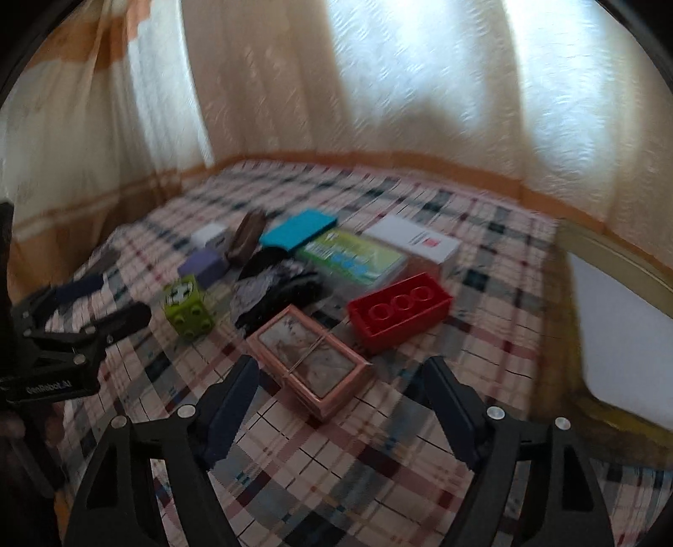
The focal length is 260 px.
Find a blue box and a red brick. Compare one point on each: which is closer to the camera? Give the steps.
Blue box: at (299, 230), depth ≈ 21.9 cm
Red brick: at (399, 310), depth ≈ 15.6 cm
Depths: 15.6 < 21.9
Answer: red brick
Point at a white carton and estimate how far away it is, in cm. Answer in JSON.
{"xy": [414, 242], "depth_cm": 19.8}
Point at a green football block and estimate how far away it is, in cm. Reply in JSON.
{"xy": [188, 307], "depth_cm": 16.5}
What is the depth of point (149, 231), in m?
0.362
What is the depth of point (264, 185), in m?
0.414
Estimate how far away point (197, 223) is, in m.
0.341
